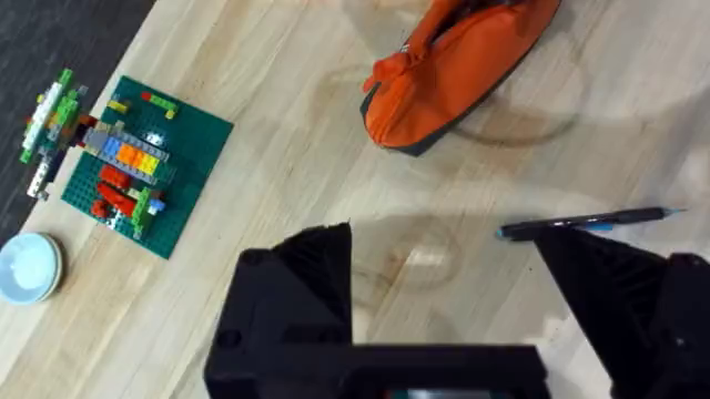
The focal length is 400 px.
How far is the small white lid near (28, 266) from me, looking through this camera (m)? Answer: 0.456 meters.
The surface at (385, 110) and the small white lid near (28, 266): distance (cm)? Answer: 43.9 centimeters.
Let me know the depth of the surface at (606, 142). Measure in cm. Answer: 35.7 centimeters.
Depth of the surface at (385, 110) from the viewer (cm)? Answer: 32.4 centimeters.
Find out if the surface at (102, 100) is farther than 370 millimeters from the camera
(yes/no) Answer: Yes.
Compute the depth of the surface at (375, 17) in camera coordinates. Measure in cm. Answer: 41.9 centimeters.
